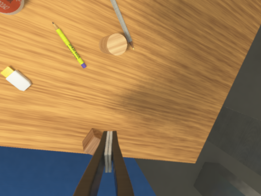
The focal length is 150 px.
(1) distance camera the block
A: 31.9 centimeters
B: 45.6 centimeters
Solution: A
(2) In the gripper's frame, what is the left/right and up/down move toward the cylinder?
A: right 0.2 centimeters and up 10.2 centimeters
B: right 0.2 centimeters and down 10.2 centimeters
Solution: A
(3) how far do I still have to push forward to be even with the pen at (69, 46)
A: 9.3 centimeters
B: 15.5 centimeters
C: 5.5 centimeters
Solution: B
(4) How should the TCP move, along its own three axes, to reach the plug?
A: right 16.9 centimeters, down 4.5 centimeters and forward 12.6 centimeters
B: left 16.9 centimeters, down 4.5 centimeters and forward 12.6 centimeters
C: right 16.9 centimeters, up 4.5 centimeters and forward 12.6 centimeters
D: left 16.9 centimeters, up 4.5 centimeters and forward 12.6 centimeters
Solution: D
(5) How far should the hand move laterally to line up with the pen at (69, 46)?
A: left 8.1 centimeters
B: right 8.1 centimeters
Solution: A
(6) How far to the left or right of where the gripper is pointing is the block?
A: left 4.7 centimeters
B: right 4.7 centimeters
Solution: A
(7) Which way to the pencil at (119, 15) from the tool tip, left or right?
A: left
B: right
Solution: B
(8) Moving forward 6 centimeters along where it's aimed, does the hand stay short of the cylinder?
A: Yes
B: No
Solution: A
